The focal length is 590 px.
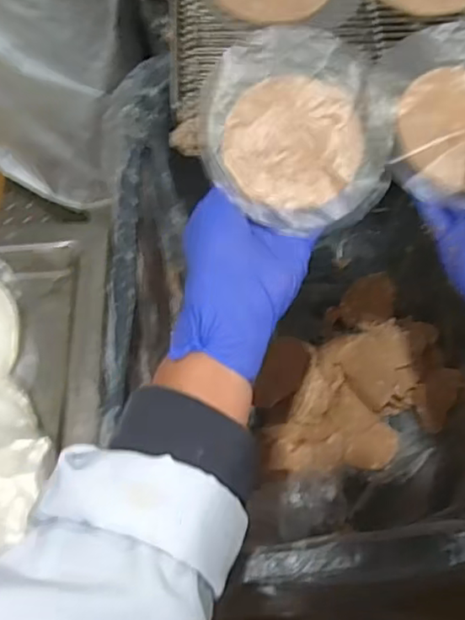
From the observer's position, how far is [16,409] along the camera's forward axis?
493 millimetres

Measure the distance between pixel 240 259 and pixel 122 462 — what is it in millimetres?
126

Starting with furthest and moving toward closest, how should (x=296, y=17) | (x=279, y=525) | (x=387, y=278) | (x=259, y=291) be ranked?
(x=387, y=278) → (x=279, y=525) → (x=296, y=17) → (x=259, y=291)

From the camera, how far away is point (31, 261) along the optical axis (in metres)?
0.581

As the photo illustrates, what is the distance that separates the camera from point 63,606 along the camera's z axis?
0.852ft

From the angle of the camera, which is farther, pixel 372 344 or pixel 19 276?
pixel 372 344

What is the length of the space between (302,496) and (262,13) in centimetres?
44.5

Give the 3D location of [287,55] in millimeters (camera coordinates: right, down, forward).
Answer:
(35, -162, 363)

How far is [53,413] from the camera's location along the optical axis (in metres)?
0.524

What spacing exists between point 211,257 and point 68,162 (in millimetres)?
666

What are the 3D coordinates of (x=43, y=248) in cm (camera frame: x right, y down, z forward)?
(-17.4, -6.0, 58.2)

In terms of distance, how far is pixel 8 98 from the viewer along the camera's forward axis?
2.816 feet

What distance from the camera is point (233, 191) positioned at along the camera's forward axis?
368 mm

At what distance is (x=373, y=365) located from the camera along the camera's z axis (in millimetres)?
648

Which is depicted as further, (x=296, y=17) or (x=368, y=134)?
(x=296, y=17)

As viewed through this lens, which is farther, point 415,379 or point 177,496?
point 415,379

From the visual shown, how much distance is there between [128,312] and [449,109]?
0.302 metres

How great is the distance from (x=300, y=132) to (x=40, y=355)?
311 mm

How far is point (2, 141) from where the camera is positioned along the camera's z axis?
99.3 centimetres

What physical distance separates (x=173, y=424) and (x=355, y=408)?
407 mm

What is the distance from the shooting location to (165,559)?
29.0 cm

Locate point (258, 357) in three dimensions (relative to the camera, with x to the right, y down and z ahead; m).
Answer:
(0.017, 0.028, 0.353)

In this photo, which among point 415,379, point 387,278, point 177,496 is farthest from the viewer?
point 387,278
